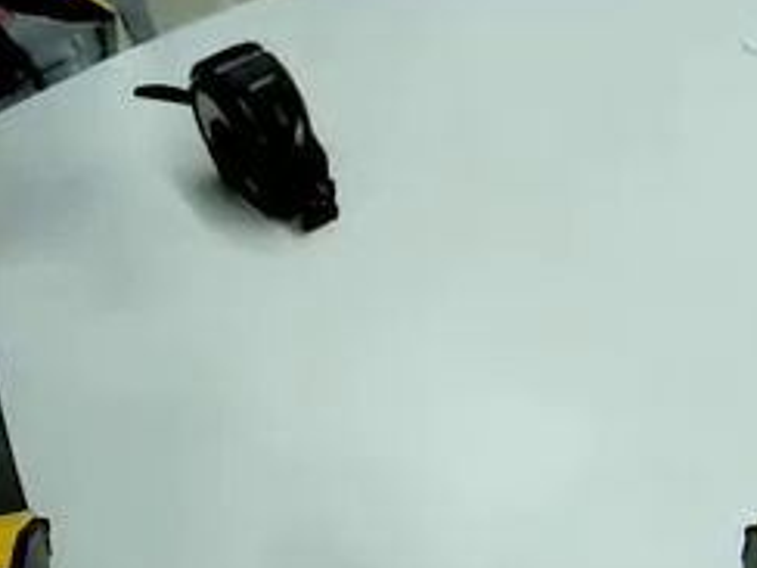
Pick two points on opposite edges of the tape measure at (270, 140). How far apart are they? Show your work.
Physical size ~ 11.5 cm
Opposite edges: (195, 65), (336, 206)
Size in pixels = sqrt((336 - 195)**2 + (206 - 65)**2) = 199 px
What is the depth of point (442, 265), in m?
0.31
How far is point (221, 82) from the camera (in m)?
0.35
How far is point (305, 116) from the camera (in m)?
0.36
